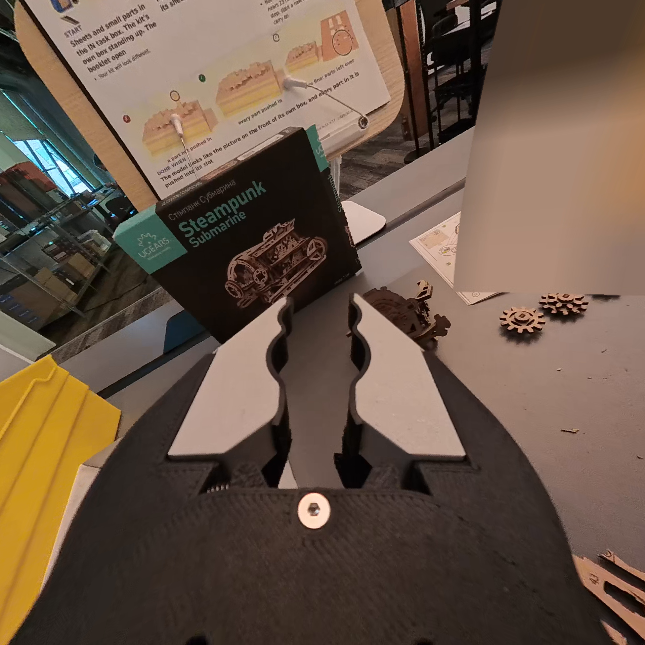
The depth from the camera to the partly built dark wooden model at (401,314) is 209 millimeters.
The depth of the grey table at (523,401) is 186 millimeters.
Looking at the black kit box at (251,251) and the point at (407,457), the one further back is the black kit box at (251,251).
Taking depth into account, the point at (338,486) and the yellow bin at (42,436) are 262 millimeters apart.
